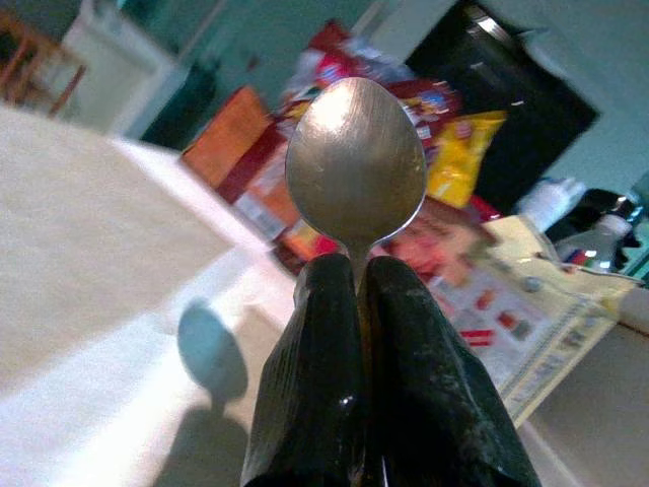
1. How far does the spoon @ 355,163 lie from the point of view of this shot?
About 12.2 cm
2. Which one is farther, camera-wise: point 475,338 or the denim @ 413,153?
No denim in view
